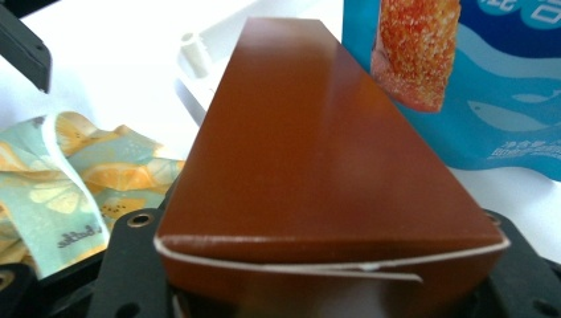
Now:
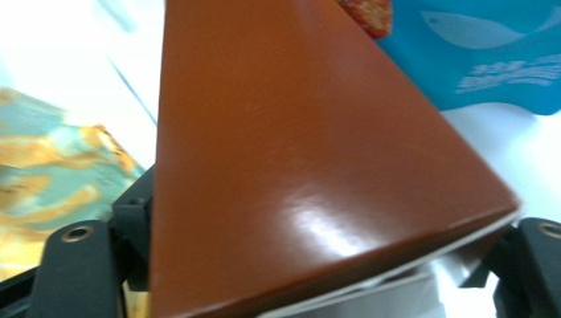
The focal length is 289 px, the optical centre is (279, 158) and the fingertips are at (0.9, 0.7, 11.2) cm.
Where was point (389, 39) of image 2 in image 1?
[437, 114]
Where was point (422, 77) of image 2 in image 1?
[461, 145]
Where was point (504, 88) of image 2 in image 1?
[527, 157]
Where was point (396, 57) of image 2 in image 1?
[440, 128]
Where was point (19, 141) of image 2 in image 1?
[120, 167]
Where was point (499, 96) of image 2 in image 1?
[522, 162]
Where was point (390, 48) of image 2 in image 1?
[437, 121]
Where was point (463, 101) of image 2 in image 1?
[493, 164]
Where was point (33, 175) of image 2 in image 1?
[132, 198]
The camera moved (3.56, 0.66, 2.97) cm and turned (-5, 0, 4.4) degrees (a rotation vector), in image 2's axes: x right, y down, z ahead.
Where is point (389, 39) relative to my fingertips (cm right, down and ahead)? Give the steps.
Match in image 1: (437, 114)
Lens distortion: small
Without the rotation = (437, 114) rotated by (5, 0, -4.4) degrees = (435, 75)
Disparity in x = 435 − 389 = 46 px
Pixels from centre = 435 − 279 = 156 px
Depth = (focal length × move right − pixels from centre × move ahead) ÷ disparity = (289 × 3.56 − 156 × 2.97) ÷ 46 = (1028.84 − 463.32) ÷ 46 = 565.52 ÷ 46 = 12.3 cm
Right of the camera = (x − centre x) × depth ÷ focal length = (389 − 279) × 12.3 ÷ 289 = 4.7 cm
Down from the camera = (y − centre y) × depth ÷ focal length = (39 − 158) × 12.3 ÷ 289 = -5.1 cm
Offset = (right, down, depth) − fingertips = (4.7, -5.1, 12.3) − (0.9, 0.7, 11.2) = (3.8, -5.8, 1.1) cm
Between the fingers? no
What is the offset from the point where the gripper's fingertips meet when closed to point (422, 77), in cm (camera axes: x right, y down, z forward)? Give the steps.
Match in image 1: (461, 145)
Lens distortion: small
Without the rotation = (461, 145) rotated by (5, 0, -4.4) degrees = (460, 105)
Disparity in x = 460 − 422 = 38 px
Pixels from centre = 460 − 279 = 181 px
Depth = (focal length × move right − pixels from centre × move ahead) ÷ disparity = (289 × 3.56 − 181 × 2.97) ÷ 38 = (1028.84 − 537.57) ÷ 38 = 491.27 ÷ 38 = 12.9 cm
Right of the camera = (x − centre x) × depth ÷ focal length = (422 − 279) × 12.9 ÷ 289 = 6.4 cm
Down from the camera = (y − centre y) × depth ÷ focal length = (77 − 158) × 12.9 ÷ 289 = -3.6 cm
Offset = (right, down, depth) − fingertips = (6.4, -3.6, 12.9) − (0.9, 0.7, 11.2) = (5.5, -4.3, 1.7) cm
Between the fingers? no
